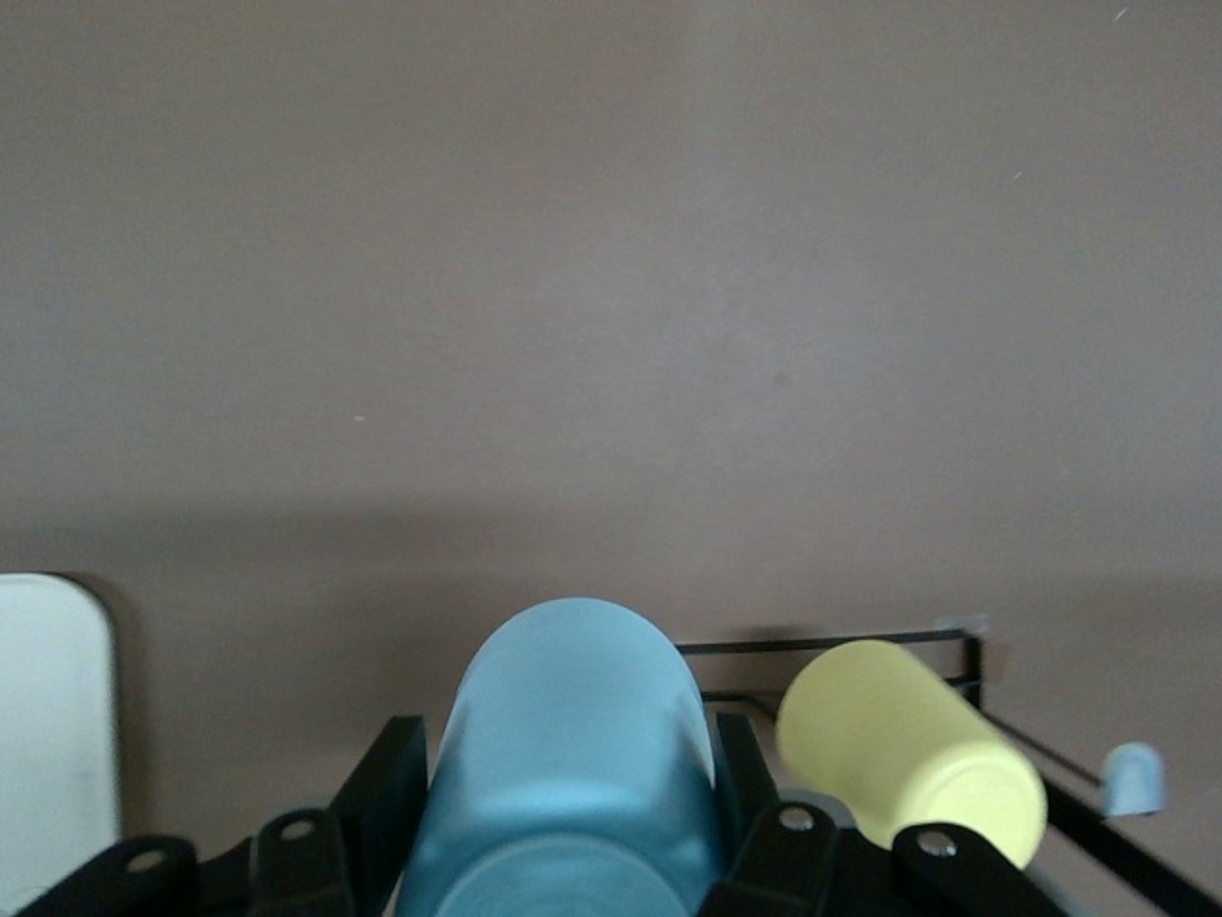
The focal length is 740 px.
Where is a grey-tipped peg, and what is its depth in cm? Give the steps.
Location: (1131, 776)
Opposite edges: (1134, 742), (1134, 814)
Size in pixels = 814 - 742 = 72 px
Physical size ≈ 2.6 cm
Distance from the camera = focal length × physical size / size in pixels = 740 × 2.6 / 72 = 26.7 cm
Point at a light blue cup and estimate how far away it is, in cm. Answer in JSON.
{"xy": [575, 755], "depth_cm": 13.1}
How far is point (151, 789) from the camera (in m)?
0.369
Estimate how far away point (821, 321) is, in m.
0.402
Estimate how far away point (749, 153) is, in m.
0.392
